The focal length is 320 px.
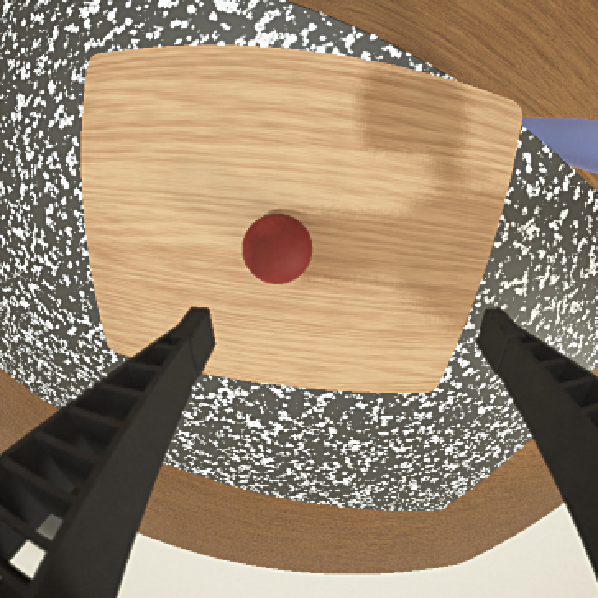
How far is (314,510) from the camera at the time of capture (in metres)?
1.97

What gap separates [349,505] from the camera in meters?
0.55

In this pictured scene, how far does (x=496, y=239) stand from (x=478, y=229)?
0.03 m

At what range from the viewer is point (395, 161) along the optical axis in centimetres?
23.8

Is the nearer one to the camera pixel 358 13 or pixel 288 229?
pixel 288 229

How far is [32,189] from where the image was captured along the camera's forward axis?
0.865 feet

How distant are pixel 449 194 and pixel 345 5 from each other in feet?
2.62

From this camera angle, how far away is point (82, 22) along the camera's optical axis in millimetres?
174

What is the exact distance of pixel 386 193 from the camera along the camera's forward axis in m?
0.25

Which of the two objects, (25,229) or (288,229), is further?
(25,229)

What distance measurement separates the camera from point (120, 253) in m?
0.29

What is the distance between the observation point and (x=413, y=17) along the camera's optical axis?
60.5 centimetres

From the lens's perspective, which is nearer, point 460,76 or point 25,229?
point 25,229

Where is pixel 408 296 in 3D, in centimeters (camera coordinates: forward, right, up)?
(30.1, 10.7, 0.1)

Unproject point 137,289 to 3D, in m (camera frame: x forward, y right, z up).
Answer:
(0.315, -0.174, 0.004)

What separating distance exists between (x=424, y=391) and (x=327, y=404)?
121mm

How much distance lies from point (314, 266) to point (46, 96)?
13.37 inches
